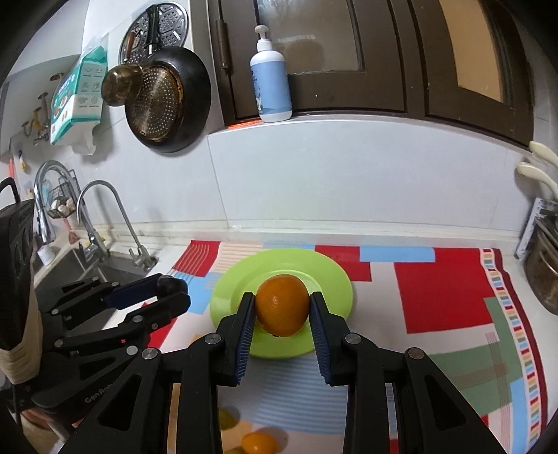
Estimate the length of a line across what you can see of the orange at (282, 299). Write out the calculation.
True size: about 3.4 cm
Edges: (282, 273), (282, 337)
Size in the image = 337 - 273 = 64 px
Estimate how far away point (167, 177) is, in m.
0.420
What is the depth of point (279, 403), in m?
0.194
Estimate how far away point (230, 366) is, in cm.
6.4
